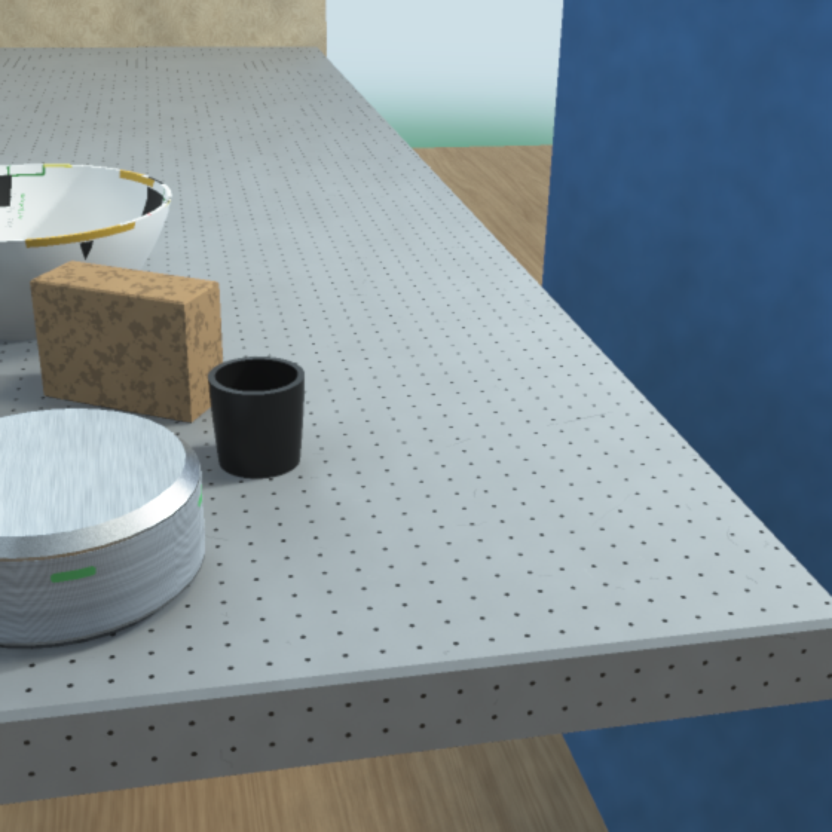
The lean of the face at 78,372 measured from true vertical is 0°.
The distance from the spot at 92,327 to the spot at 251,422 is 3 inches.
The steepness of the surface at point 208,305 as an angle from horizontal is 90°.
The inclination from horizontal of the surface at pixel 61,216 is 60°.
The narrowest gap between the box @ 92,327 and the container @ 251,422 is 1 inch.
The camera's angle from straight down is 65°.
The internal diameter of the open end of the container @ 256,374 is 1 inch.
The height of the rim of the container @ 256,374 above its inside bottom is 1 inch.
